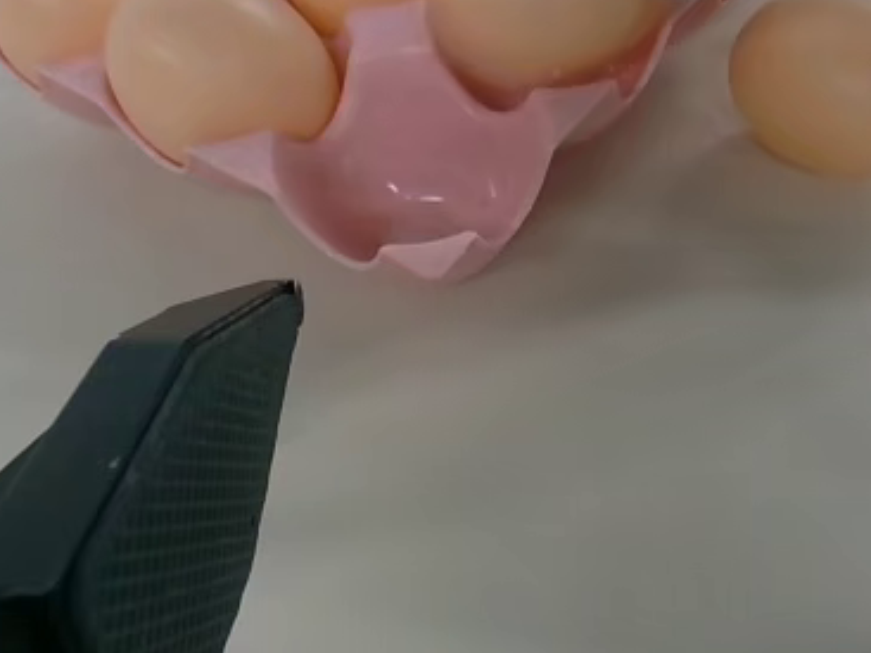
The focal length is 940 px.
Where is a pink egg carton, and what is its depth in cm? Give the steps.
Position in the image: (418, 181)
Endpoints: (365, 9), (374, 266)
Apparent span = √((374 - 365)² + (266 - 9)²) = 257 px
Physical span ≈ 4.9 cm
Depth = focal length · physical span / apparent span = 940 · 4.9 / 257 = 17.9 cm
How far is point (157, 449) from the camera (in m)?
0.066
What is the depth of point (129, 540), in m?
0.063
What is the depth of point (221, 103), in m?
0.167
